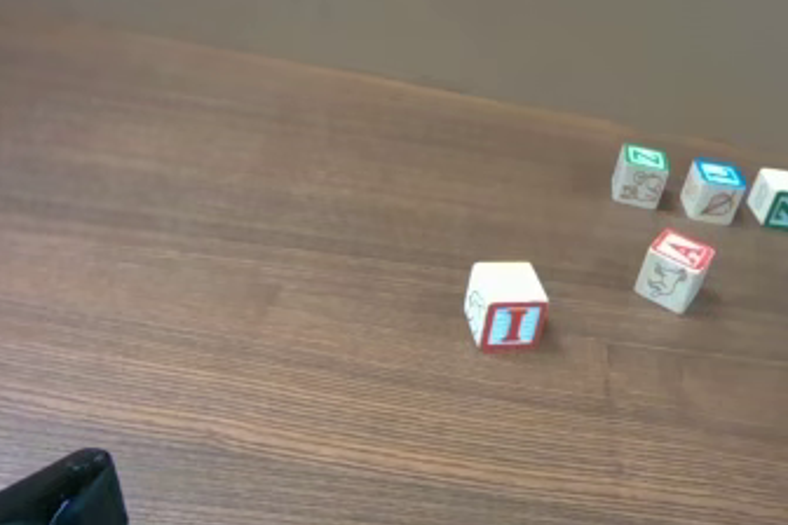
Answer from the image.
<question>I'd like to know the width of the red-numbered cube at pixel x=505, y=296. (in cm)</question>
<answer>From the image, the width of the red-numbered cube at pixel x=505, y=296 is estimated at 4.0 centimeters.</answer>
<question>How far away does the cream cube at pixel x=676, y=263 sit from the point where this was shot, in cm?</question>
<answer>The camera sees the cream cube at pixel x=676, y=263 at a depth of 40.6 centimeters.</answer>
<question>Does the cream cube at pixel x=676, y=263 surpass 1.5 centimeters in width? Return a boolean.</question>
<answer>True</answer>
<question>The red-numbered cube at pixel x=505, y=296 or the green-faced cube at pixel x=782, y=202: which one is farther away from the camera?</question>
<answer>In terms of distance to the camera, between the red-numbered cube at pixel x=505, y=296 and the green-faced cube at pixel x=782, y=202 the larger belongs to the green-faced cube.</answer>
